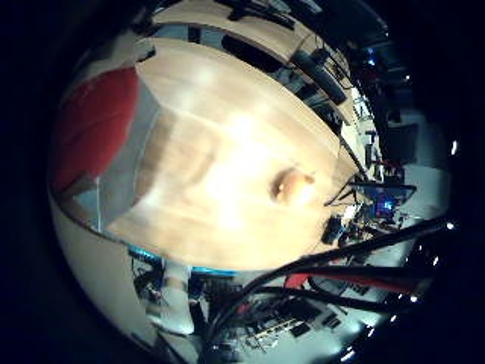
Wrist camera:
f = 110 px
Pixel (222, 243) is 0 centimeters above the work surface.
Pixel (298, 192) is 9 centimeters above the work surface.
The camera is 33 centimeters above the work surface.
